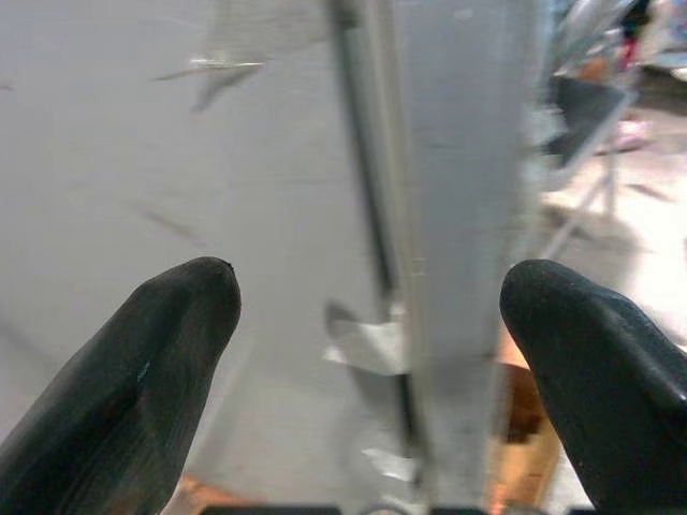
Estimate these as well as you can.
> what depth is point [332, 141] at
Approximately 0.131 meters.
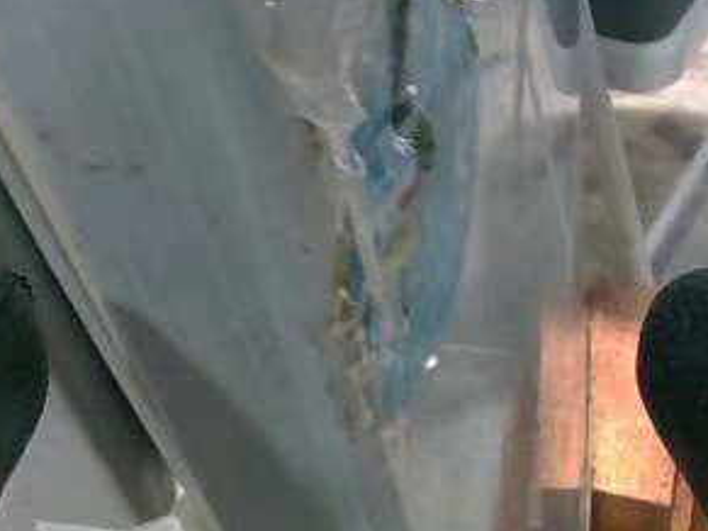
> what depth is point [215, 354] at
Approximately 0.120 meters.
